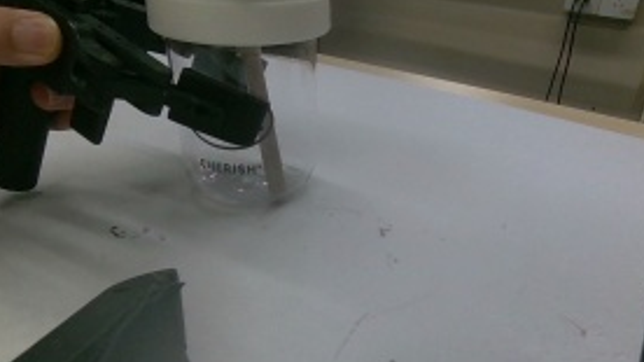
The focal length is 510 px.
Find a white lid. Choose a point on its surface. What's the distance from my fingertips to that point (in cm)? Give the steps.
Where the fingertips would meet: pixel (407, 286), depth ≈ 11.2 cm
White lid: pixel (206, 15), depth ≈ 20.2 cm
Ahead = object depth - fingertip depth = 20.2 - 11.2 = 9.0 cm
Right of the fingertips ≈ -7.3 cm
Down from the fingertips ≈ -10.3 cm
Total distance = √(ahead² + right² + down²) = √(9.0² + (-7.3)² + (-10.3)²) = 15.5 cm
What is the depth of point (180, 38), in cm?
20.9
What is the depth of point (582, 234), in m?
0.259
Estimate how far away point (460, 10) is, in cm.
142.1
